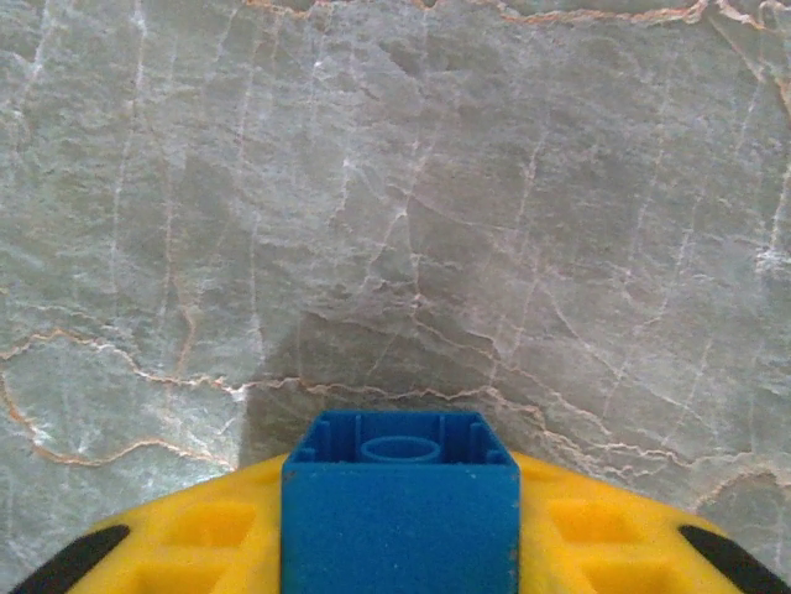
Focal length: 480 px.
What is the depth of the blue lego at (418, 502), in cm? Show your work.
Actual span ≈ 3.2 cm
Edge pixels: (282, 502), (519, 502)
Span in pixels = 519 - 282 = 237 px
Distance from the camera = focal length × actual span / span in pixels = 480 × 3.2 / 237 = 6.5 cm
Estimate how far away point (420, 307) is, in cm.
9.6
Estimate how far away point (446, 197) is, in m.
0.096
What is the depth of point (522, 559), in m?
0.065
